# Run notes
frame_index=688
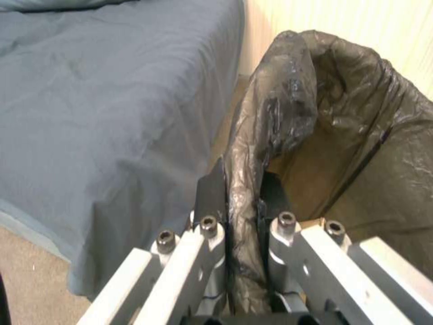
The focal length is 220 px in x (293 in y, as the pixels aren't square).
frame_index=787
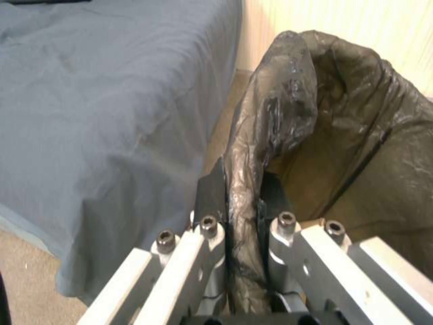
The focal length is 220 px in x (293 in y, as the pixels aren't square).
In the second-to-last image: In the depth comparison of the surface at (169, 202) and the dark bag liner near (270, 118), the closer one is the dark bag liner near (270, 118).
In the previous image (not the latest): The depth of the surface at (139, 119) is 32 cm.
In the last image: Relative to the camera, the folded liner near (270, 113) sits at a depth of 13 cm.
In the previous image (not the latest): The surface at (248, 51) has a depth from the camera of 91 cm.
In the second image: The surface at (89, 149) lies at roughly 26 cm from the camera.
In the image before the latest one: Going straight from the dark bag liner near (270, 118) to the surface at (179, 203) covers 28 cm.
